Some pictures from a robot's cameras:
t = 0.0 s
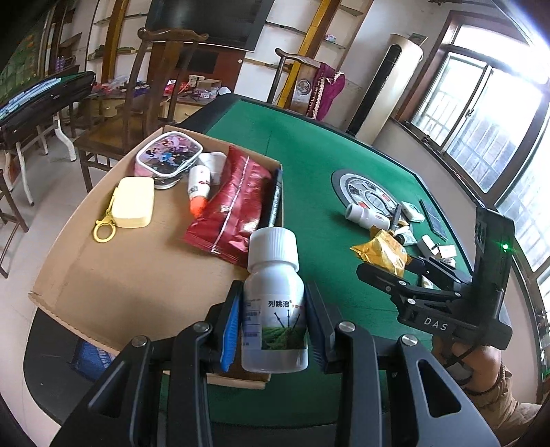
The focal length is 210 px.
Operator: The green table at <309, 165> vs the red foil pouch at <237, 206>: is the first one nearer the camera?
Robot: nope
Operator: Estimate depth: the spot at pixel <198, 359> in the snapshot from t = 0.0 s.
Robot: 6.0 centimetres
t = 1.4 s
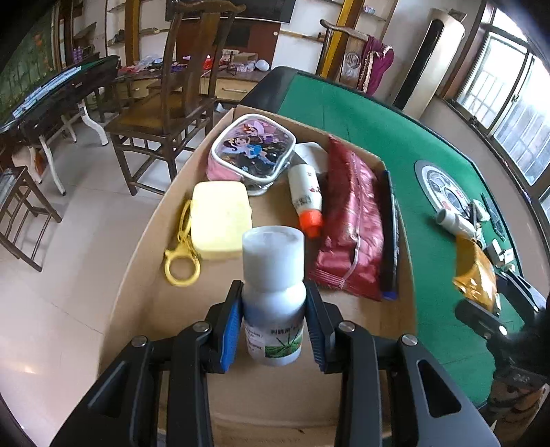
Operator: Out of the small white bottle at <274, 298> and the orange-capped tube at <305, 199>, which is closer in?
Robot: the small white bottle
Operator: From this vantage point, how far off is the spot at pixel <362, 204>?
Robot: 18.7 centimetres
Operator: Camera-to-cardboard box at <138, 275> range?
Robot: 11.5 centimetres
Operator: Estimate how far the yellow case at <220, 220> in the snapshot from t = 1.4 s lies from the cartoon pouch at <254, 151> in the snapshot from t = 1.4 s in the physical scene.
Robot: 7.8 centimetres
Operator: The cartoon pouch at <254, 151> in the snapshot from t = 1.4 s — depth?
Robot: 18.9 centimetres
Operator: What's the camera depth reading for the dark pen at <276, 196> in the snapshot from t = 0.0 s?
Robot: 25.9 centimetres
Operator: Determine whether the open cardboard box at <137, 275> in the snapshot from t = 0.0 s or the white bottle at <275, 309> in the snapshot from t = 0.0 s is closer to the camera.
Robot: the white bottle
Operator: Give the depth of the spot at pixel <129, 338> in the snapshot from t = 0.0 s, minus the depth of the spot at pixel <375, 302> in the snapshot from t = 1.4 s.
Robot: -4.4 centimetres
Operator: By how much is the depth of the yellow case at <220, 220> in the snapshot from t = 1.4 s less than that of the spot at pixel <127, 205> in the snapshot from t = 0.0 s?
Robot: 2.9 centimetres
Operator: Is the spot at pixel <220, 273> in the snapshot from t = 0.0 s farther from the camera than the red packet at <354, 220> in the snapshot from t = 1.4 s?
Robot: yep
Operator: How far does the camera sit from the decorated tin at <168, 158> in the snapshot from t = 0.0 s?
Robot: 23.7 centimetres
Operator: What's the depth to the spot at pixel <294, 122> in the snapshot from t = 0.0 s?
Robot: 62.1 centimetres
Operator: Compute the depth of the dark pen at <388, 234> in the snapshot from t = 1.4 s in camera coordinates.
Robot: 18.2 centimetres
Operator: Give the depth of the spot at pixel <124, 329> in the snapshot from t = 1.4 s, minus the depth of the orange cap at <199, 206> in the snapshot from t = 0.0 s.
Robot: -12.5 centimetres
